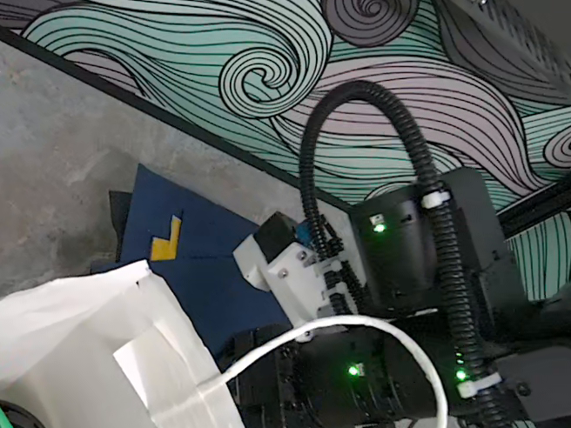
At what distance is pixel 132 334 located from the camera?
0.909 ft

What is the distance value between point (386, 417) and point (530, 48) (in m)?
0.352

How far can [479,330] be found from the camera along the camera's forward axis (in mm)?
312

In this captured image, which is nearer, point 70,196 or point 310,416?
point 310,416

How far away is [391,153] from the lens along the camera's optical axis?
2.937 feet

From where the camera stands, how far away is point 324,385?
1.183 ft

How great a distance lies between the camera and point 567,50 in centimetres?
56.4

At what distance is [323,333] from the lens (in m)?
0.382

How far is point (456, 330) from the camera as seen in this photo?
308mm

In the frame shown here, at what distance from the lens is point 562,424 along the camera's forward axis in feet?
0.954

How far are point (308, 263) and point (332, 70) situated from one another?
15.92 inches

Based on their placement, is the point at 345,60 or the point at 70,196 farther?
the point at 345,60

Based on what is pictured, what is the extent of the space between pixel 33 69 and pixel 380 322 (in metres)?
0.479

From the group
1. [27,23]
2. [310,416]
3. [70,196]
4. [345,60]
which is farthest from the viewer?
[345,60]

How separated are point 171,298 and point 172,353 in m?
0.026

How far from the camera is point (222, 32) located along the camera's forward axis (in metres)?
0.701

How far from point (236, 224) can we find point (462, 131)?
0.401m

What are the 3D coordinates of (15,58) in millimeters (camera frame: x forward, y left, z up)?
(608, 290, 153)

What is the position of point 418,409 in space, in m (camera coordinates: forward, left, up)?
(0.336, -0.072, -0.104)

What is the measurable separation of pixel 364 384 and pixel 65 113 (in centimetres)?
44.0

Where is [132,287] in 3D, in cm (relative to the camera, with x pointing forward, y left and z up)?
(26.9, 7.4, -3.3)

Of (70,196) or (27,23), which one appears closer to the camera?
(70,196)

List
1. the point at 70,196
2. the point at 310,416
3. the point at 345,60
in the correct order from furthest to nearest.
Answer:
the point at 345,60
the point at 70,196
the point at 310,416
